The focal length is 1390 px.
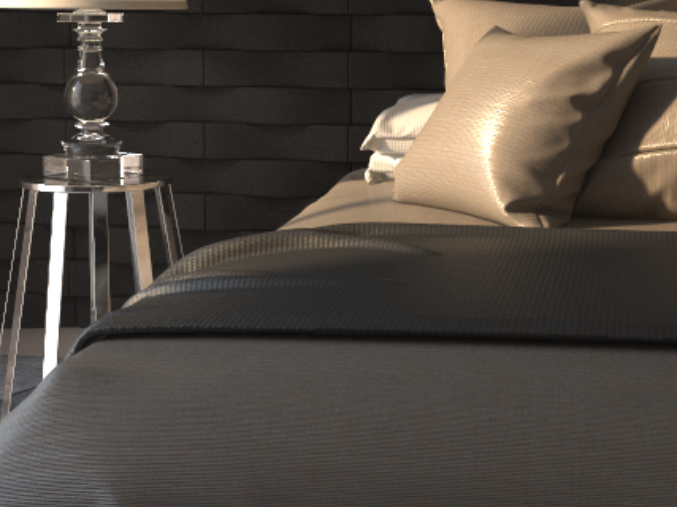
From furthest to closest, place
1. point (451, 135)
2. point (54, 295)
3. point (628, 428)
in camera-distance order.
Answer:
point (54, 295)
point (451, 135)
point (628, 428)

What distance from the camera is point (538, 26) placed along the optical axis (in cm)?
302

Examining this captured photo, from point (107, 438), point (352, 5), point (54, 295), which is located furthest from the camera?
point (352, 5)

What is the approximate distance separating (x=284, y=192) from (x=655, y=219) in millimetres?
1390

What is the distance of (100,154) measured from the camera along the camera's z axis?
11.0 ft

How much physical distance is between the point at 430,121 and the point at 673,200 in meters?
0.50

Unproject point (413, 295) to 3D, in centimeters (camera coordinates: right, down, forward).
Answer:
(10, 6, 195)

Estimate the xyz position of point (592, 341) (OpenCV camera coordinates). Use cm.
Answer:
(33, 11, 179)

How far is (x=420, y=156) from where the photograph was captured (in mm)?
2734

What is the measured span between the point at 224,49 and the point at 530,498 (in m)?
2.44

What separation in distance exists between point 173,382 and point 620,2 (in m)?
2.16

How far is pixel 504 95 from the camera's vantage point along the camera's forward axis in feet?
8.53

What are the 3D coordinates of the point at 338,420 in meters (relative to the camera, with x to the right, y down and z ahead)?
(0.00, 0.20, 1.67)

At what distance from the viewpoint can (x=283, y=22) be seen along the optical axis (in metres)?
3.72

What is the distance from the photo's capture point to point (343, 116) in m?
3.78

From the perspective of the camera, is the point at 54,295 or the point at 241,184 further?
the point at 241,184

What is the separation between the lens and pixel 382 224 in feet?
7.87

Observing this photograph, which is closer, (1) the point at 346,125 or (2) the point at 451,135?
(2) the point at 451,135

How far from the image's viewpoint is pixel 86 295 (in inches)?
157

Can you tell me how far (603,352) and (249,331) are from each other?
47 cm

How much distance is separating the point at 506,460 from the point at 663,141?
1.14 meters

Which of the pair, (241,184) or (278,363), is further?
(241,184)

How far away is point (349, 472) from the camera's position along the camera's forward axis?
1.62 metres
